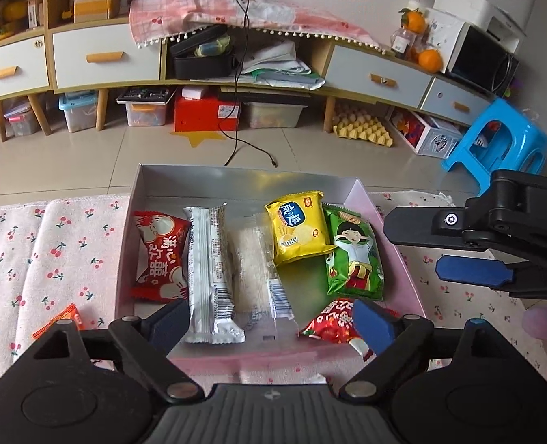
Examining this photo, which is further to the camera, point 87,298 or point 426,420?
point 87,298

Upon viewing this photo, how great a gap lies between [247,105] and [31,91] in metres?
0.784

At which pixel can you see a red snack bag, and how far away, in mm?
[158,256], 230 mm

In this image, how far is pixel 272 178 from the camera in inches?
12.82

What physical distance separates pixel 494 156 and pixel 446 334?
1.632m

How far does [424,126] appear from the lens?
1.205 metres

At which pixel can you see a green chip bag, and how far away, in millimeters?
[352, 256], 260 millimeters

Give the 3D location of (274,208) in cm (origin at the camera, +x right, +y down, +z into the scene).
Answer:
(0.1, -1.4, 31.9)

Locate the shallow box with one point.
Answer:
[139,199]

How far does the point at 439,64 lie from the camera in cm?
96.0

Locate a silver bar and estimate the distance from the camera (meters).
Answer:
(210, 276), 0.229 meters

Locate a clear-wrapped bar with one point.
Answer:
[259, 276]

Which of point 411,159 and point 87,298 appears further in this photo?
point 411,159

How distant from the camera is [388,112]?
1.421 meters

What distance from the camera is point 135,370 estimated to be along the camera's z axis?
6.7 centimetres

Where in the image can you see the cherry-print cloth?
(9, 248)

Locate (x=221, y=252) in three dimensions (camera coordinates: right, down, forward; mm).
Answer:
(-43, 25, 246)

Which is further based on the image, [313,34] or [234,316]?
[313,34]

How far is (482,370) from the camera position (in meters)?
0.056

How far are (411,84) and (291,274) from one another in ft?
3.583

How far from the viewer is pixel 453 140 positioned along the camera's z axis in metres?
1.233

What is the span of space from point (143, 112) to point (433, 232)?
40.55 inches

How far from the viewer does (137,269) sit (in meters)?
0.232
